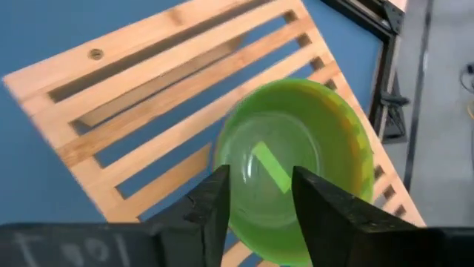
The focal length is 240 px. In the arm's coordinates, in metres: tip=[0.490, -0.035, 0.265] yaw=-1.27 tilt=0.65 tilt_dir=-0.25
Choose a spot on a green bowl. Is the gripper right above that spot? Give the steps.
Green bowl: at (292, 127)
Where the gripper would land: (210, 177)
Gap right in the picture ≈ 0.058 m
Gap up in the picture ≈ 0.039 m
Picture right, in the arm's axes = (cos(yaw), sin(yaw)) = (cos(-1.27), sin(-1.27)) = (0.296, -0.955)
Picture up, in the arm's axes = (-sin(yaw), cos(yaw)) = (0.955, 0.296)
Move = gap right * picture right + gap up * picture up = 0.058 * (0.296, -0.955) + 0.039 * (0.955, 0.296) = (0.054, -0.044) m
New position = tip + move = (0.490, -0.035) + (0.054, -0.044) = (0.544, -0.079) m
Distance to move = sqrt(0.054^2 + (-0.044)^2) = 0.070 m
Lined up (within 0.02 m)? 0.070 >= 0.02, so no
